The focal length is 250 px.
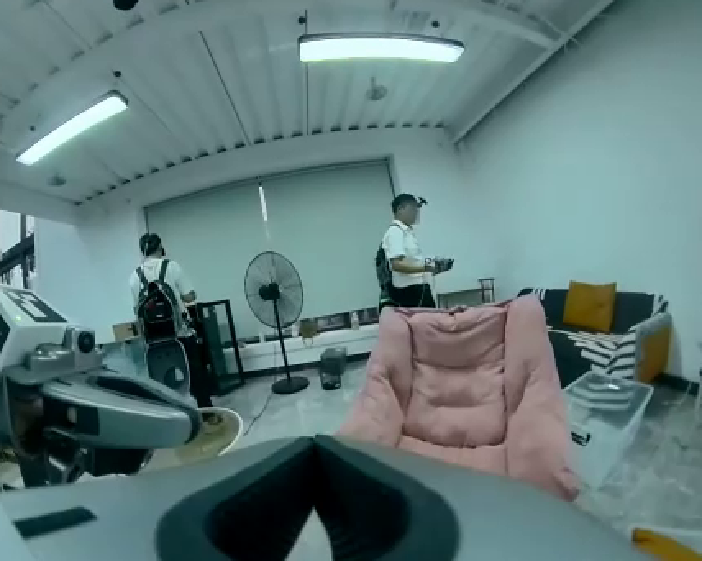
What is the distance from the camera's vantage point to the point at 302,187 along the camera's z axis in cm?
314.8

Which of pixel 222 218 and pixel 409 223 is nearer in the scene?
pixel 409 223

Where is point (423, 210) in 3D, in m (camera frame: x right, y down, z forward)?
(0.952, -0.908, 3.188)

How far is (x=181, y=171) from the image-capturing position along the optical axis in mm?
2662

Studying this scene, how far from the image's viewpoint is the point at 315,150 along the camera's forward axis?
9.704 feet

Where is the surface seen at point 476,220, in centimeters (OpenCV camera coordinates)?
(173.6, -84.3, 330.3)

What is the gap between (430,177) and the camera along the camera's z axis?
321.9 cm

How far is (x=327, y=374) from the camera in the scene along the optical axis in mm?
2443

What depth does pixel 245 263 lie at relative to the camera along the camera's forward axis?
2.980 m

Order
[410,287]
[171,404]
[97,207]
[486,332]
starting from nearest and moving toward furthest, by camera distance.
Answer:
[171,404]
[486,332]
[410,287]
[97,207]

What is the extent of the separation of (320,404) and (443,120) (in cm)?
374.5

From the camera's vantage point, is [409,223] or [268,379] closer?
[409,223]

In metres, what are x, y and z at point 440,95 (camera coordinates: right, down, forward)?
(1.064, -2.107, 2.499)

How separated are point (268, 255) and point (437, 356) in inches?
73.83

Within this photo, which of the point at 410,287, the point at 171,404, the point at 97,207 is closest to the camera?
the point at 171,404

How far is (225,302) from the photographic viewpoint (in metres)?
2.472

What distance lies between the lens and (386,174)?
11.031ft

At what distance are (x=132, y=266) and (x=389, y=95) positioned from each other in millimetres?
3793

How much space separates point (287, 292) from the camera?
2378 millimetres

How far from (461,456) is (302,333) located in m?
2.540

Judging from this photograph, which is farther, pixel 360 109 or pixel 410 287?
pixel 360 109

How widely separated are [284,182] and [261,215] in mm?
536

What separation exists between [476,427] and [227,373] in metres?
2.628
